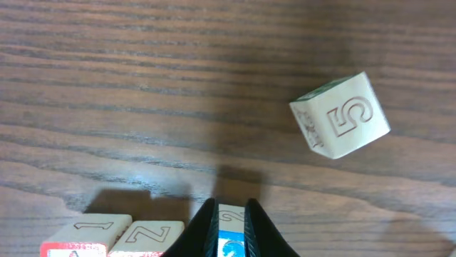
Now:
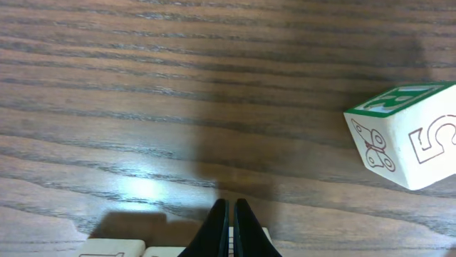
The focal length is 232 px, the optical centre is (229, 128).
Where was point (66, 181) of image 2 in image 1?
[59, 164]
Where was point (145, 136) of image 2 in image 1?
[126, 125]
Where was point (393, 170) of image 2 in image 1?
[322, 145]
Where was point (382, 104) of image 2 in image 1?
[313, 93]
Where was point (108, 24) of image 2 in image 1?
[97, 34]
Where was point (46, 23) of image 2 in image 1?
[47, 34]
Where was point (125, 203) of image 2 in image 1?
[108, 182]
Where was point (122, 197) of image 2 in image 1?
[106, 177]
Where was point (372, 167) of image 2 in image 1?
[313, 147]
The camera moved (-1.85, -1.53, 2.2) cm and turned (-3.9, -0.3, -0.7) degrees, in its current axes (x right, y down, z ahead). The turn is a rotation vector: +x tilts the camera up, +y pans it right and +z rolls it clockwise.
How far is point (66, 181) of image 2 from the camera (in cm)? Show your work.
In image 1: (59, 164)
Lens distortion: small
Corrected for the turn = (59, 164) rotated by (3.9, 0.3, 0.7) degrees = (62, 146)
Disparity in y = 146 - 181 = -35 px
Pixels from centre = 146 - 128 = 18 px
Depth = (focal length · move down - pixels from centre · move ahead) / disparity = (232 · (-1.53) - 18 · 2.2) / (-35) = (-354.96 - 39.6) / (-35) = -394.56 / (-35) = 11.3 cm
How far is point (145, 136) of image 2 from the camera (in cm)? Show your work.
In image 1: (126, 125)
Lens distortion: small
Corrected for the turn = (126, 125) rotated by (3.9, 0.3, 0.7) degrees = (127, 108)
Disparity in y = 108 - 136 = -28 px
Pixels from centre = 108 - 128 = -20 px
Depth = (focal length · move down - pixels from centre · move ahead) / disparity = (232 · (-1.53) - (-20) · 2.2) / (-28) = (-354.96 - (-44)) / (-28) = -310.96 / (-28) = 11.1 cm
